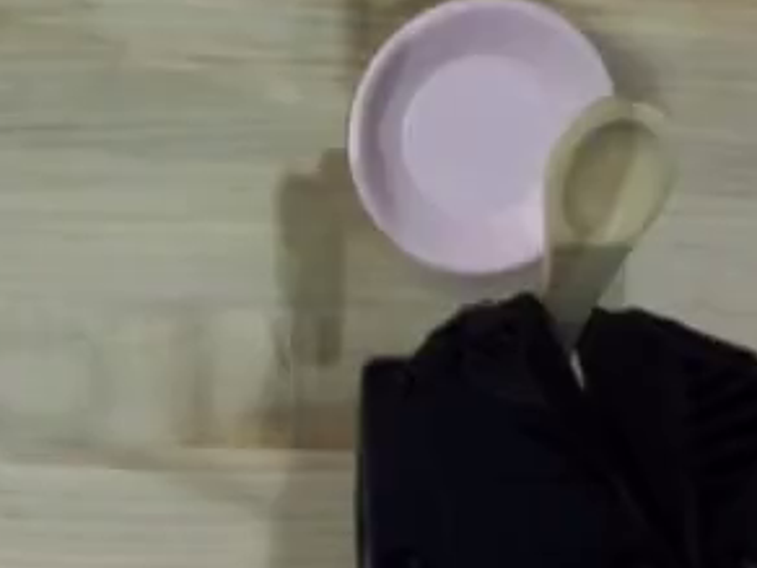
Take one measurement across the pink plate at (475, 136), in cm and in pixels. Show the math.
Physical size ≈ 7.9 cm
Opposite edges: (410, 255), (533, 0)
Size in pixels = √((533 - 410)² + (255 - 0)²) = 283 px
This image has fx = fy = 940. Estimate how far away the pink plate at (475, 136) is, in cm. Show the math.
Depth = focal length · physical size / size in pixels = 940 · 7.9 / 283 = 26.2 cm
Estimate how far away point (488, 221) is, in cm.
28.2
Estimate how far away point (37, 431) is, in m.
0.291
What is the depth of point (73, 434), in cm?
29.3
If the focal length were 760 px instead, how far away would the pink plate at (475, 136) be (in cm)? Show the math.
Depth = focal length · physical size / size in pixels = 760 · 7.9 / 283 = 21.2 cm
